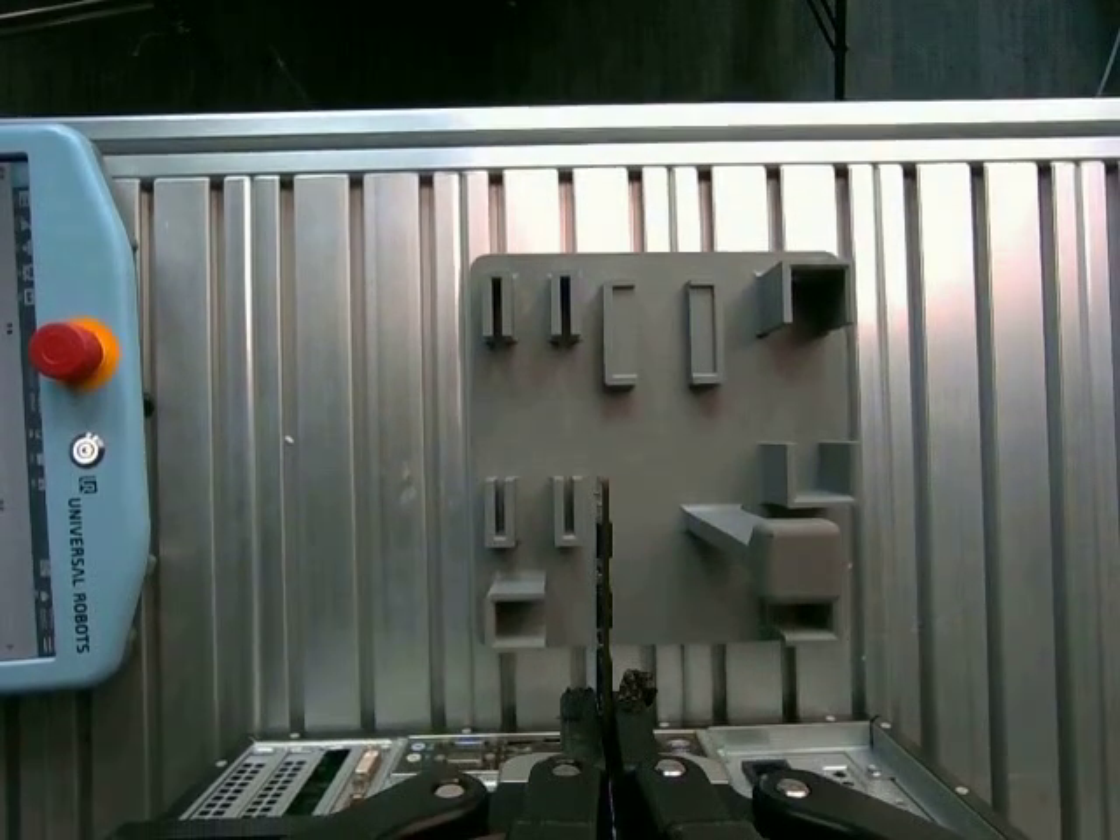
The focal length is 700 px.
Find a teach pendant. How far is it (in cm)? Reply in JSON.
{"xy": [53, 403], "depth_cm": 35.1}
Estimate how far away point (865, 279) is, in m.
0.394
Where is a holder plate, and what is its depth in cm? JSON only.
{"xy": [665, 455], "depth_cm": 38.4}
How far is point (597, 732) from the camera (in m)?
0.139
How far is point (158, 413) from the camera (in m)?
0.385
